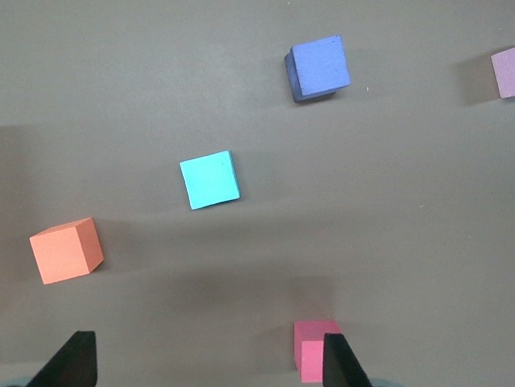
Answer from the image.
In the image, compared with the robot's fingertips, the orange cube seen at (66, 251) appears higher.
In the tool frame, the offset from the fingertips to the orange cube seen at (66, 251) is 0.199 meters to the left, 0.032 meters down and 0.305 meters forward.
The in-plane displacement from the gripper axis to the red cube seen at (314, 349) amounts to 0.112 meters to the right and 0.166 meters down.
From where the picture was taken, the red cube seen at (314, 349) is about 0.500 meters away.
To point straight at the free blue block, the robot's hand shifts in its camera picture up.
